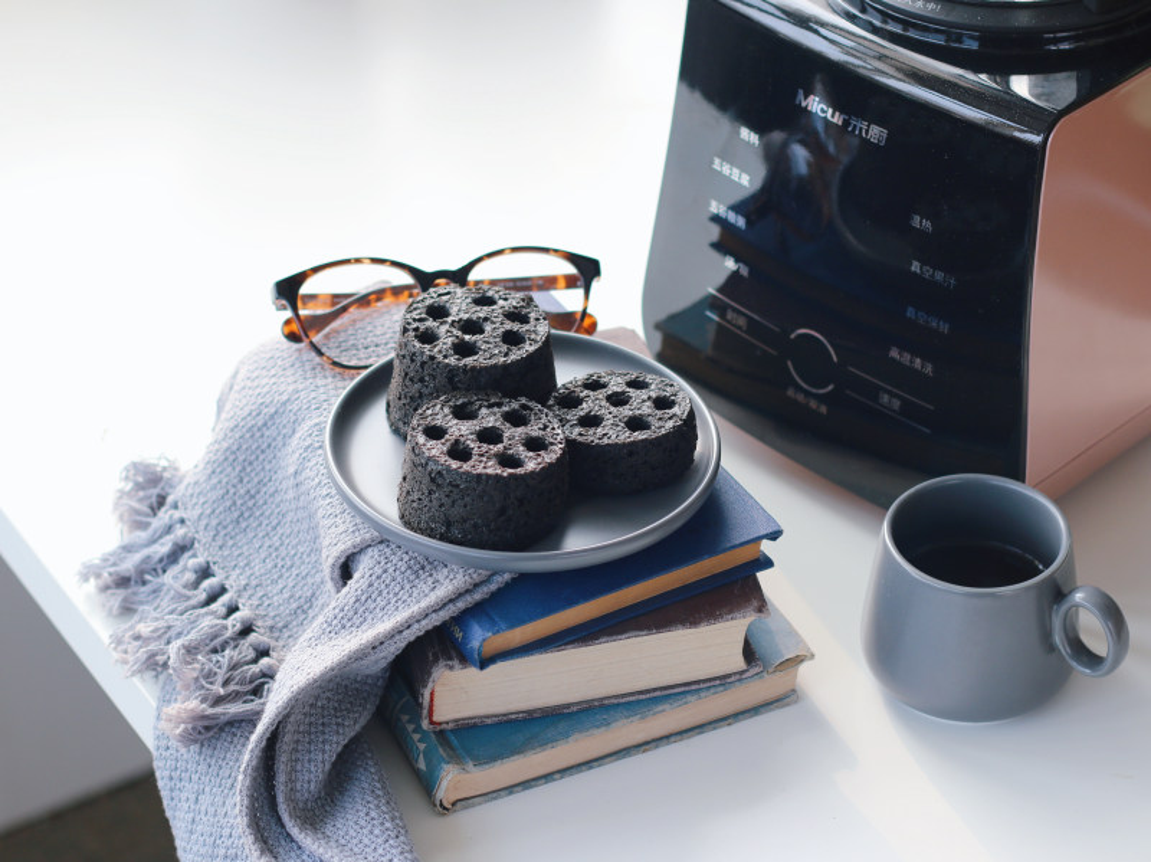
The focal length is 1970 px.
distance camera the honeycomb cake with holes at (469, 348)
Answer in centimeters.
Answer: Relative to the camera, the honeycomb cake with holes at (469, 348) sits at a depth of 76.3 centimetres.
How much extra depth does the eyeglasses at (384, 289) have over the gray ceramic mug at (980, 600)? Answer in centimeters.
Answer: Relative to the camera, the eyeglasses at (384, 289) is deeper than the gray ceramic mug at (980, 600) by 17.8 centimetres.
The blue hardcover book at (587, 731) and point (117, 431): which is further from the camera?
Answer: Ranking the blue hardcover book at (587, 731) and point (117, 431) by depth, the farther comes out as point (117, 431).
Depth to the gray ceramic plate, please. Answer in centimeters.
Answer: From the lens, the gray ceramic plate is about 75.0 centimetres away.
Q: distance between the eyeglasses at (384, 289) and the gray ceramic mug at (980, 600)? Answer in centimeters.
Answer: The straight-line distance between the eyeglasses at (384, 289) and the gray ceramic mug at (980, 600) is 32.5 centimetres.
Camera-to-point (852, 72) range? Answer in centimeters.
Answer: Measured from the camera, point (852, 72) is 80.5 centimetres away.
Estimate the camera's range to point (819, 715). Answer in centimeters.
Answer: The range from the camera to point (819, 715) is 79.4 centimetres.
